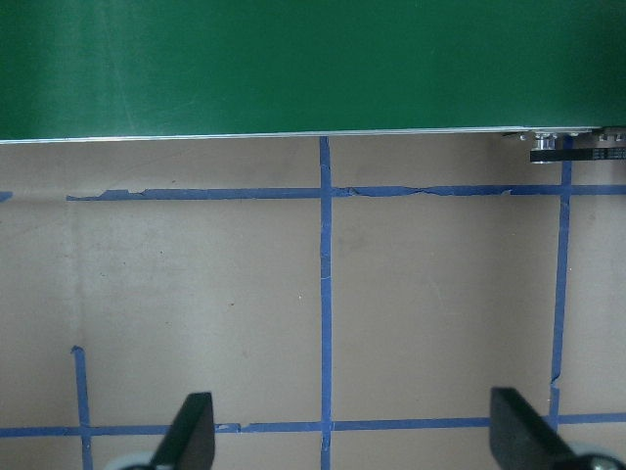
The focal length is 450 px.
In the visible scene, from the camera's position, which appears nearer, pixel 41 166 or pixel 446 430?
pixel 41 166

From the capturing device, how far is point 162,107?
1.192ft

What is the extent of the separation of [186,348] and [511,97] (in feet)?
1.244

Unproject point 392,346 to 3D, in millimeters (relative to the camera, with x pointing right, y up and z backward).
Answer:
(80, -114, -467)

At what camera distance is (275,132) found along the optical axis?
0.366 m

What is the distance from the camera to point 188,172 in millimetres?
441

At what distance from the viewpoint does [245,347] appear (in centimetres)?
46.3

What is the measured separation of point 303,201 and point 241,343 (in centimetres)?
15.8

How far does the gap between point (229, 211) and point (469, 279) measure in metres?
0.250

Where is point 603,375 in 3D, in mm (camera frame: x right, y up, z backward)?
(303, -148, -476)

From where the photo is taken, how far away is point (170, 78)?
362 mm

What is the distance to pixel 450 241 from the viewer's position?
1.494 ft

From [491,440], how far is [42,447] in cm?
49.6

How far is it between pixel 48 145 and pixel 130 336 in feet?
0.662

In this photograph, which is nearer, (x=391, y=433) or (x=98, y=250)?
(x=98, y=250)

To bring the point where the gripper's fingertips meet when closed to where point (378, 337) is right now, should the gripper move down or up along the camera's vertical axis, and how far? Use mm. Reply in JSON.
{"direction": "down", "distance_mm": 47}

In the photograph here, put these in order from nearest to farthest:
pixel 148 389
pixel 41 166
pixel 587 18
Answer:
pixel 587 18, pixel 41 166, pixel 148 389

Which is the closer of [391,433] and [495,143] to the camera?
[495,143]

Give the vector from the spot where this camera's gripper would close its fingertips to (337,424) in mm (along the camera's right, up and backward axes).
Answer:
(12, -140, -316)

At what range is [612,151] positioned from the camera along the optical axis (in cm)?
38.8

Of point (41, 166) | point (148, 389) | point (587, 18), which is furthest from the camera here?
point (148, 389)

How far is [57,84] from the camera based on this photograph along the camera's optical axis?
0.361 meters

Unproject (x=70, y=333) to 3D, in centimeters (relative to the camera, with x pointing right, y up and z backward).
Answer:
(-24.6, -9.9, -45.7)

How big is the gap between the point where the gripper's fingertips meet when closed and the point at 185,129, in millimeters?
274

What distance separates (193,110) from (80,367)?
0.291m

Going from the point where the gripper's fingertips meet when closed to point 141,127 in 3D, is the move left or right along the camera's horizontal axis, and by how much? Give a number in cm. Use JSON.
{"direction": "left", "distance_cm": 15.1}

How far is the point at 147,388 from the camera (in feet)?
1.529
